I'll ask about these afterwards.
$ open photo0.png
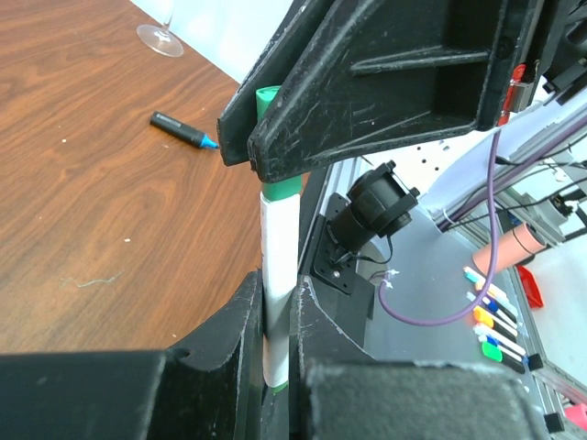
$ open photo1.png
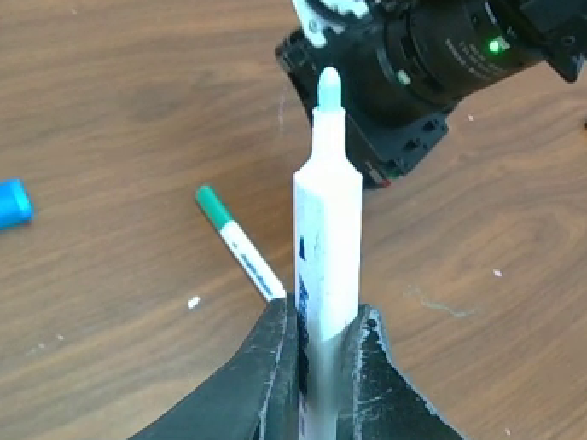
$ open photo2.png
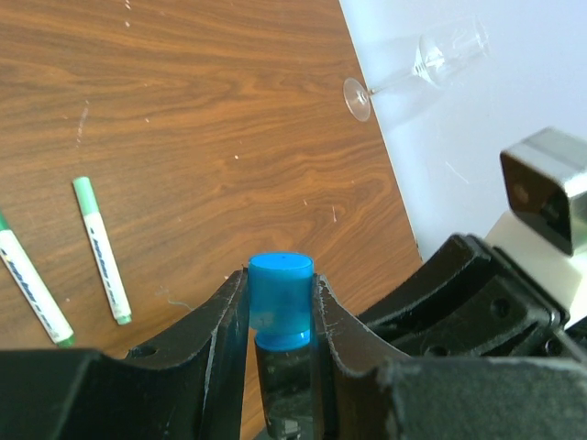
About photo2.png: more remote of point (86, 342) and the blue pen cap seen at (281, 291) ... point (86, 342)
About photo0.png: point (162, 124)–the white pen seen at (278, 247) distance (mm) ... 435
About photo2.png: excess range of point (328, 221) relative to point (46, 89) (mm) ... 233
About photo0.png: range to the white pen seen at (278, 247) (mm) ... 116
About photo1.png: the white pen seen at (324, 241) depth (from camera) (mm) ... 121
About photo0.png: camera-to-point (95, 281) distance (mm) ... 327
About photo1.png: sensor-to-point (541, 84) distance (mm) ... 576
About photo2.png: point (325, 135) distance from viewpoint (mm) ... 550
